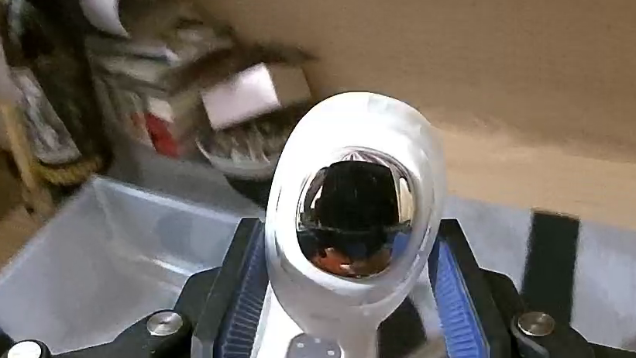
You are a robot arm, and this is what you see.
To be centred horizontally in the shot, must the dark wine bottle at 46,53 move to the right or to the left?
Answer:
right
The small white box at 256,91 is where the dark wine bottle at 46,53 has to end up. Which way does it move, left or right?
Answer:
right
Does the width of the small white box at 256,91 exceed 10 centimeters?
Answer:
no
